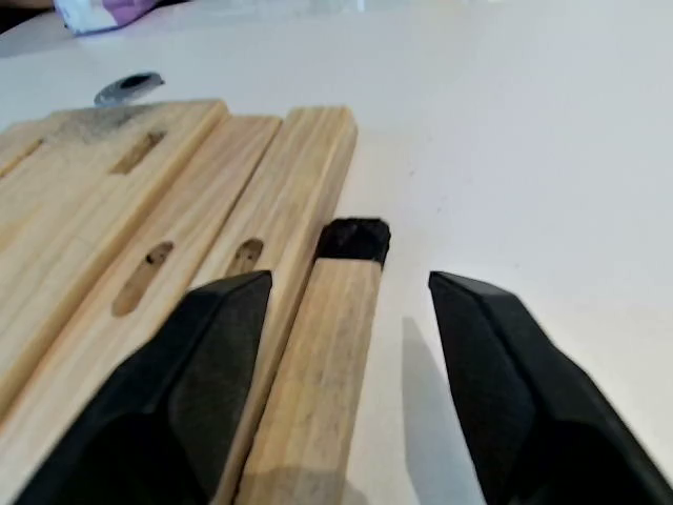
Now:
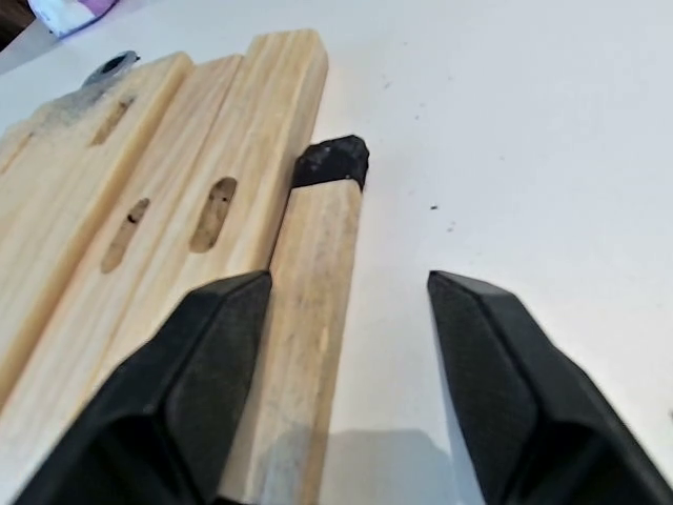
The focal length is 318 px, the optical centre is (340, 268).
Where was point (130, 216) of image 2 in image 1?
[149, 256]
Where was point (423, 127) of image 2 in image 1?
[445, 216]
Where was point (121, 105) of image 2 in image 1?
[149, 137]
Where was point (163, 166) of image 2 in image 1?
[190, 211]
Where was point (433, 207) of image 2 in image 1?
hidden
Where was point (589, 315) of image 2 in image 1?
hidden
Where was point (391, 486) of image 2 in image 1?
out of view
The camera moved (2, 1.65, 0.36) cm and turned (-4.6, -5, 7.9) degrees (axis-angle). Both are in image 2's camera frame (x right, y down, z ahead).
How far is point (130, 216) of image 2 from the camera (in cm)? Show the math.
In image 1: (149, 256)
Lens distortion: small
Without the rotation = (149, 256) rotated by (4.6, 5, -7.9) degrees = (183, 255)
Disparity in x = 183 - 130 = 53 px
Pixels from centre = 183 - 340 = -157 px
Depth = (focal length * move right - pixels from centre * move ahead) / disparity = (318 * 2 - (-157) * 0.36) / 53 = (636 - (-56.52)) / 53 = 692.52 / 53 = 13.1 cm
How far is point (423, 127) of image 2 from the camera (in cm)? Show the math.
In image 1: (445, 216)
Lens distortion: small
Without the rotation = (445, 216) rotated by (4.6, 5, -7.9) degrees = (469, 170)
Disparity in x = 469 - 423 = 46 px
Pixels from centre = 469 - 340 = 129 px
Depth = (focal length * move right - pixels from centre * move ahead) / disparity = (318 * 2 - 129 * 0.36) / 46 = (636 - 46.44) / 46 = 589.56 / 46 = 12.8 cm
